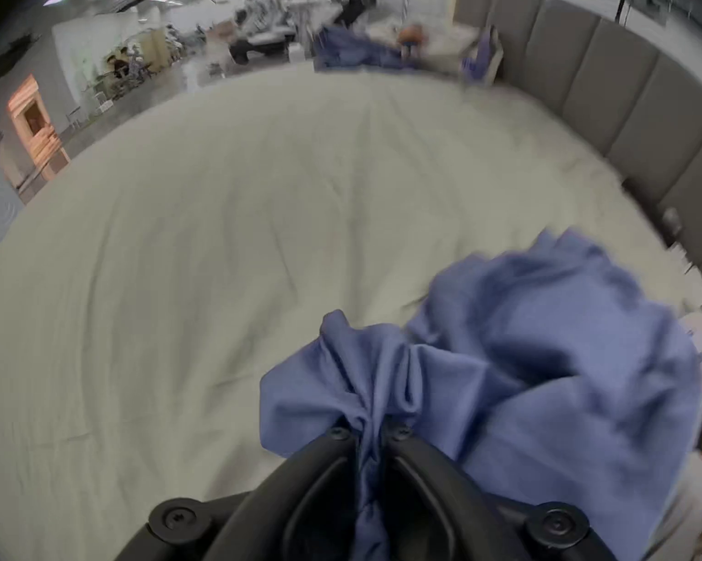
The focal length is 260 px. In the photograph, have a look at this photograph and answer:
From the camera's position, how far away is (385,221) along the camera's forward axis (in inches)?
8.22

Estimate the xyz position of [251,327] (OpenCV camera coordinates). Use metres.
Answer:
(-0.064, 0.029, 0.158)

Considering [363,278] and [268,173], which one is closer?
[363,278]

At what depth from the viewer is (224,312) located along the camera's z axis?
0.536 ft

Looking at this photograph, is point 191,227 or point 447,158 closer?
point 191,227

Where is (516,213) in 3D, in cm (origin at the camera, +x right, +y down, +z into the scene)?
(16.7, -7.2, 22.5)

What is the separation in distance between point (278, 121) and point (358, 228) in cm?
23.9

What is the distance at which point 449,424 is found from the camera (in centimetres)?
9.7

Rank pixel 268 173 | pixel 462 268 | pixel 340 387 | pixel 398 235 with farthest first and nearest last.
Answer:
1. pixel 268 173
2. pixel 398 235
3. pixel 462 268
4. pixel 340 387

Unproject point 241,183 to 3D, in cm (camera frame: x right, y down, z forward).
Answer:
(-10.9, -9.8, 23.6)

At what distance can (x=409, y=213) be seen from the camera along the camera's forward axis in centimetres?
21.4

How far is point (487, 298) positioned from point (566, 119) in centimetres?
64.3

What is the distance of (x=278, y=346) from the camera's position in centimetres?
15.3

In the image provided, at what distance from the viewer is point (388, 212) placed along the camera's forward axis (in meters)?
0.214

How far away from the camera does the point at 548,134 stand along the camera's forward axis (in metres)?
0.362

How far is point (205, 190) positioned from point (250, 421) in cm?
22.2

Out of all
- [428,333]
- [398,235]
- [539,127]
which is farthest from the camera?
[539,127]

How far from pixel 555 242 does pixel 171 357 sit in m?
0.333

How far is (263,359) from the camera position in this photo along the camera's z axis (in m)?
0.148

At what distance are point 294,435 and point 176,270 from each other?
0.162m

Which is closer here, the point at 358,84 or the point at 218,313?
the point at 218,313

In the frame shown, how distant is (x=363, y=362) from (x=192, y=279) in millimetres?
150

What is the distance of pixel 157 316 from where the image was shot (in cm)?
16.0
